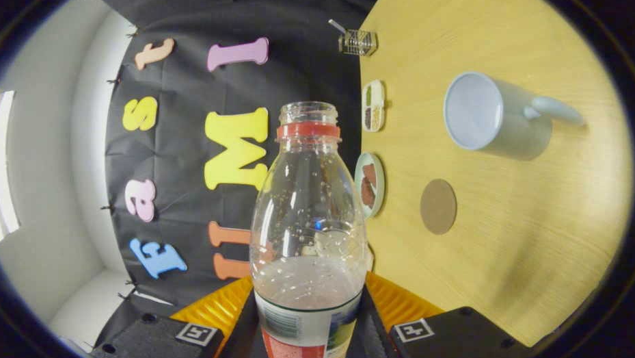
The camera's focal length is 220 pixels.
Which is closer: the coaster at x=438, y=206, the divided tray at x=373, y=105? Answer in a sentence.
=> Comparing how far the coaster at x=438, y=206 and the divided tray at x=373, y=105 are from the camera, the nearer is the coaster.
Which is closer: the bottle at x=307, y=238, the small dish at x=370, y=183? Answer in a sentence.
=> Comparing how far the bottle at x=307, y=238 and the small dish at x=370, y=183 are from the camera, the nearer is the bottle.
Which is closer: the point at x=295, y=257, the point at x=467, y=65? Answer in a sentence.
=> Comparing how far the point at x=295, y=257 and the point at x=467, y=65 are from the camera, the nearer is the point at x=295, y=257.
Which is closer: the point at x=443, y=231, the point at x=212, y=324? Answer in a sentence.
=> Comparing how far the point at x=443, y=231 and the point at x=212, y=324 are from the camera, the nearer is the point at x=212, y=324.
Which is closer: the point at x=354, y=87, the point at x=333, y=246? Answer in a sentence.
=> Comparing how far the point at x=354, y=87 and the point at x=333, y=246 are from the camera, the nearer is the point at x=333, y=246.
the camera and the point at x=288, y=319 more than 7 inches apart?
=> no
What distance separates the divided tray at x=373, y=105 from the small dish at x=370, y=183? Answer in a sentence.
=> The divided tray at x=373, y=105 and the small dish at x=370, y=183 are 10.9 inches apart.
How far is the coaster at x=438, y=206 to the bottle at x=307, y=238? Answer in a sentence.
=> The estimated distance from the bottle at x=307, y=238 to the coaster at x=438, y=206 is 12.8 inches.
